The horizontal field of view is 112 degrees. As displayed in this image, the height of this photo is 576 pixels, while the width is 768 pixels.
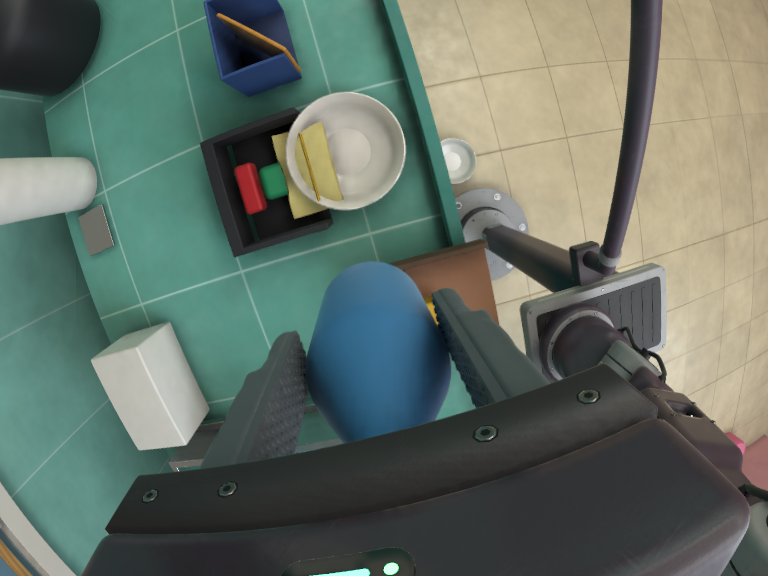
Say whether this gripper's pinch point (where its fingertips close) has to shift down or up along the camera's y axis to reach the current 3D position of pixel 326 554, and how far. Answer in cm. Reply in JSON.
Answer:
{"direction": "down", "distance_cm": 1.6}

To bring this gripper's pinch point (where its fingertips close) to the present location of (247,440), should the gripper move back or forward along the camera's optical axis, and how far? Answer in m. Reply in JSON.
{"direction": "back", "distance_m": 0.083}

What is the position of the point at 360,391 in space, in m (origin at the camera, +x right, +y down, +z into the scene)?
(-0.008, 0.035, 0.130)

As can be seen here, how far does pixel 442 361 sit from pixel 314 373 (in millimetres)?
52

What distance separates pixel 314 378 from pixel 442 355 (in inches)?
2.09

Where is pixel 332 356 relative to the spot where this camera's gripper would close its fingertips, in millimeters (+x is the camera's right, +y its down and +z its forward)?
(-13, 4, -36)

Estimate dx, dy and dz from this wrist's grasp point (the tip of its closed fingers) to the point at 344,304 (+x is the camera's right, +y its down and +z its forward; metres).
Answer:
(-0.011, -0.015, -0.011)

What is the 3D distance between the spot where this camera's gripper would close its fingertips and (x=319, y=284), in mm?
449

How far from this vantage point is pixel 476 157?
1.402 metres

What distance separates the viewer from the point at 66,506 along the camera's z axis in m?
0.581

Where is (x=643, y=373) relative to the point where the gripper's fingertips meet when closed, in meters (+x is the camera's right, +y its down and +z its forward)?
(0.274, 0.066, 0.152)

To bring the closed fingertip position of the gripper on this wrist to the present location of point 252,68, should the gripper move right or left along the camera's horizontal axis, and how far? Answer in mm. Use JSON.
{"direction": "left", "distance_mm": 160}

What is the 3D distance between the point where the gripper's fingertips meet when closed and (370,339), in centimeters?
3.8

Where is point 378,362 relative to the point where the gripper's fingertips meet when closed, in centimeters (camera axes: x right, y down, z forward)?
(0.5, 0.5, -4.7)

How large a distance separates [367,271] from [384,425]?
0.116m

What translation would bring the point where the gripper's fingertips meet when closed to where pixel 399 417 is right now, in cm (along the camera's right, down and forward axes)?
(1.2, 1.9, -6.4)

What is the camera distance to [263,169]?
1.760 feet

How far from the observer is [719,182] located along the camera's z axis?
1414mm

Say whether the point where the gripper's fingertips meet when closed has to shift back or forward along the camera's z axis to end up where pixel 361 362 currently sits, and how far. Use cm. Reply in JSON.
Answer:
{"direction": "back", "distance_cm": 4.6}

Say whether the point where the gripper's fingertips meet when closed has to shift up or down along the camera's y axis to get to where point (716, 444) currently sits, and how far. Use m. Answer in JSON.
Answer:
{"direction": "down", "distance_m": 0.088}
